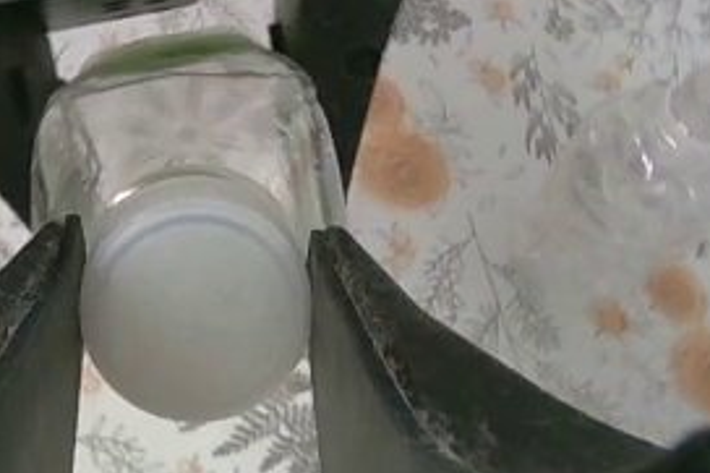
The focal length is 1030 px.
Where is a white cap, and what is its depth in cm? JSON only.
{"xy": [197, 286], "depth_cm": 13.7}
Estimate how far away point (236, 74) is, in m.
0.17
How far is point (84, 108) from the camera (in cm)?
17.0
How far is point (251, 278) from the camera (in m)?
0.14
